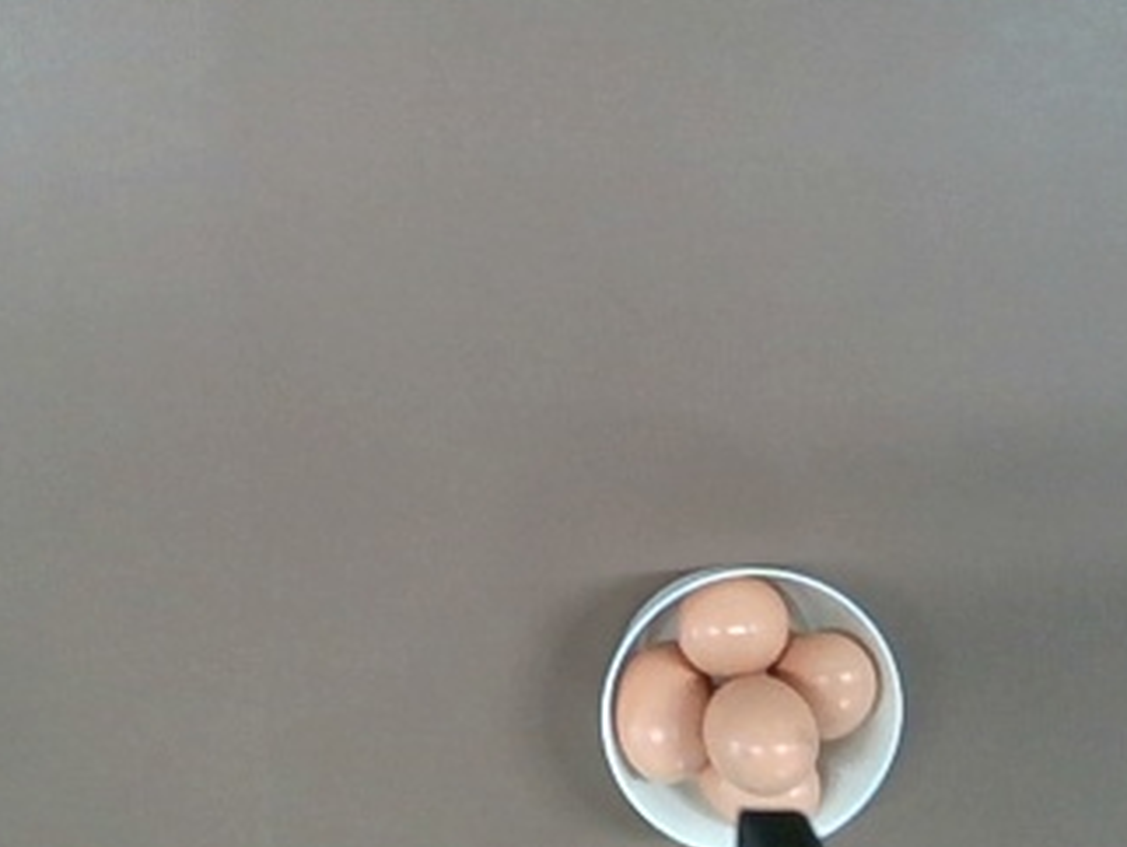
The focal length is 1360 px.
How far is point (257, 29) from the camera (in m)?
0.541
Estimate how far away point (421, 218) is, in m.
0.550
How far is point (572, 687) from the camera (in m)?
0.574
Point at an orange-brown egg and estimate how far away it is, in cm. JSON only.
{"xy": [659, 691], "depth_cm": 52.8}
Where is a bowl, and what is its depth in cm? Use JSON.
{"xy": [855, 761], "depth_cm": 53.8}
